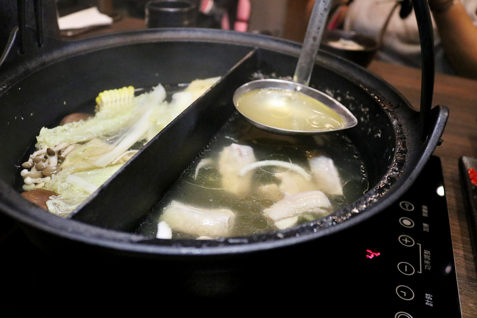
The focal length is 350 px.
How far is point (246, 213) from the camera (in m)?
0.326
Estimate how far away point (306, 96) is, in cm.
44.6
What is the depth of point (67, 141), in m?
0.371
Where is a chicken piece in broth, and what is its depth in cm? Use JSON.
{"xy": [198, 220], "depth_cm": 30.8}
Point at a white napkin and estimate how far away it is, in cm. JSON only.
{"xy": [84, 19], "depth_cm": 65.1}
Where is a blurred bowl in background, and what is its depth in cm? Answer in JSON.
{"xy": [350, 45], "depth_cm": 60.5}
